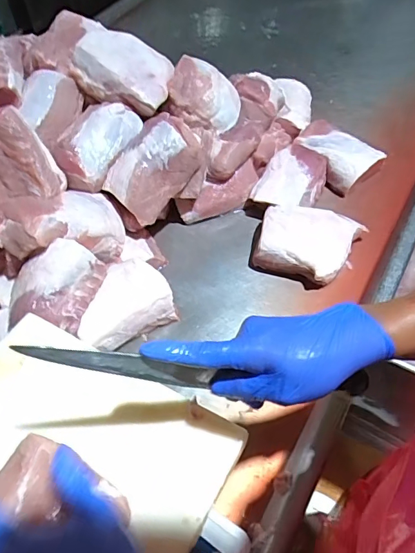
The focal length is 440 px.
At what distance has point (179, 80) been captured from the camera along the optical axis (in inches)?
30.78

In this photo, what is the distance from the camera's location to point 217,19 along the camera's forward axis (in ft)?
4.16

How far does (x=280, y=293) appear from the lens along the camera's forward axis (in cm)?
75.0

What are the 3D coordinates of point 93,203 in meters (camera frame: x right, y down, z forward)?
(-0.187, -0.119, 0.715)

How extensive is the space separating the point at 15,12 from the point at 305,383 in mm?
2517

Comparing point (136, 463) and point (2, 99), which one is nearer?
point (136, 463)

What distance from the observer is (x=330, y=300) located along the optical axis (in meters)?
0.74

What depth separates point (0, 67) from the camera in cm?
70.3

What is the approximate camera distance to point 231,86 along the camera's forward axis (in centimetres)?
83.0

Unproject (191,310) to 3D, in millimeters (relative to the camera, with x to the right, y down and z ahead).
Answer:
(-28, 58, 734)

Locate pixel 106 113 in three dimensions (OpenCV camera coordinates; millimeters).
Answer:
(-171, -274, 738)

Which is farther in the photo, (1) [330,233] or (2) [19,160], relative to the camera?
(1) [330,233]

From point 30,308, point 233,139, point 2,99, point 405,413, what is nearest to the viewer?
point 30,308

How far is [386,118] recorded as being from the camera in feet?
3.39

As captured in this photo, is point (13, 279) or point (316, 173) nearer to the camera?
point (13, 279)

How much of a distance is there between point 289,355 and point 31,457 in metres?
0.24

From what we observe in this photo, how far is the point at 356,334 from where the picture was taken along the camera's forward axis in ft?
1.14

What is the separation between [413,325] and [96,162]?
1.834 ft

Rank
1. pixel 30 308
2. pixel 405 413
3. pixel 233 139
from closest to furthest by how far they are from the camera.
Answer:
pixel 30 308, pixel 233 139, pixel 405 413

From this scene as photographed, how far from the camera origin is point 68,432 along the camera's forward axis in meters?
0.45

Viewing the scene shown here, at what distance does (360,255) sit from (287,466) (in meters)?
0.40

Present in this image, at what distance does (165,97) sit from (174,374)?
0.56 metres

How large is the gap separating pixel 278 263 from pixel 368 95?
0.61 metres
